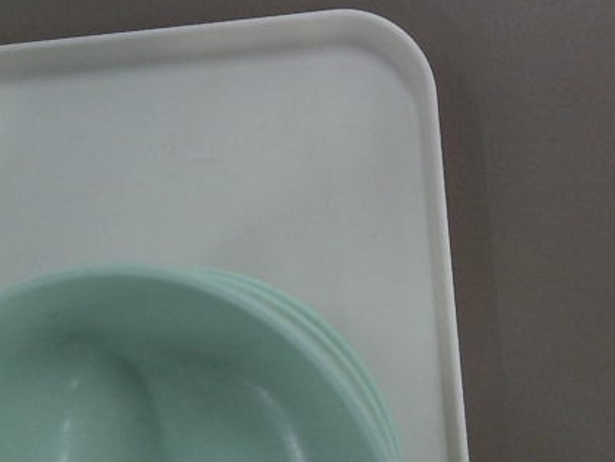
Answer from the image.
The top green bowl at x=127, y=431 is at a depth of 233 mm.
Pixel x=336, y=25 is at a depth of 252 mm.
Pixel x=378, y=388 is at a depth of 251 mm.
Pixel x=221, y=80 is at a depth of 262 mm.
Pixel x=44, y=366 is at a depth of 223 mm.
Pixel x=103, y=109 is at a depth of 269 mm.
